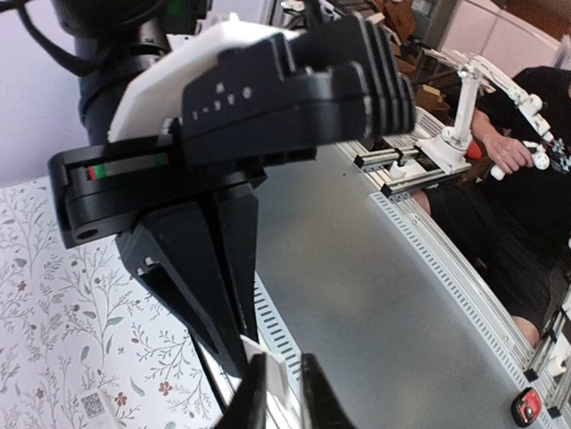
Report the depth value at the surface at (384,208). 66.8cm.
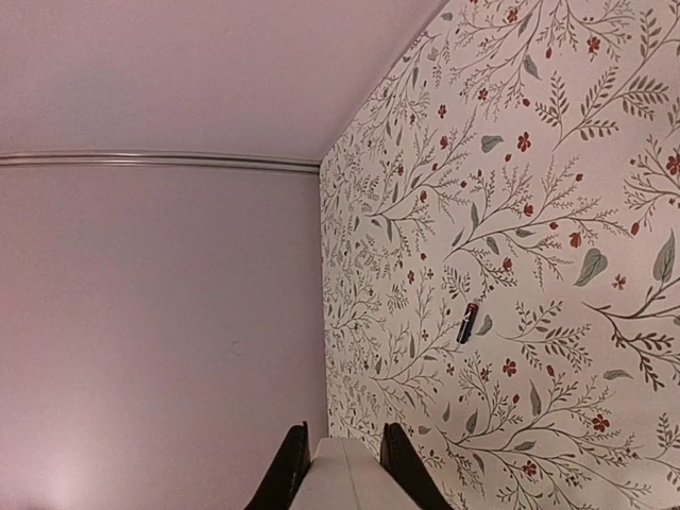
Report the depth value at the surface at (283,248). 87.0cm.
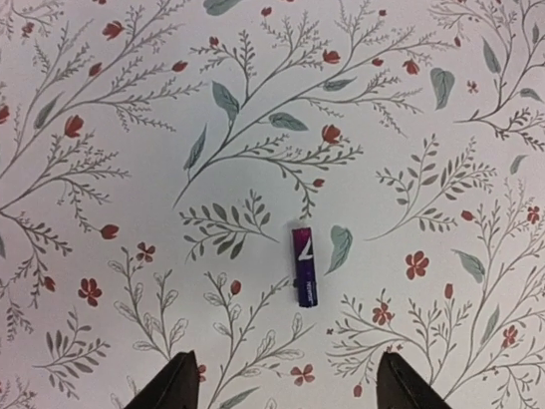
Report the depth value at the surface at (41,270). 18.3cm.
